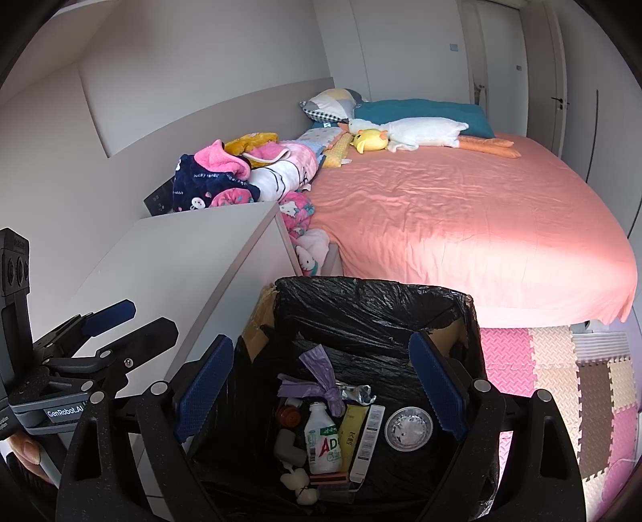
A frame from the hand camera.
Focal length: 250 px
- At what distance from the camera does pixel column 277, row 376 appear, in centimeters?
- about 41.8 cm
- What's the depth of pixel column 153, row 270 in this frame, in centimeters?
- about 35.3 cm
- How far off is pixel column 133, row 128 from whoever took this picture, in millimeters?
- about 477 mm
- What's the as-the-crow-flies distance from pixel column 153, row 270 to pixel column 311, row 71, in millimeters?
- about 2139 mm
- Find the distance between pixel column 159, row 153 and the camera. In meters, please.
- about 0.597 m
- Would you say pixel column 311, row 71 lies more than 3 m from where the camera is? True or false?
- false
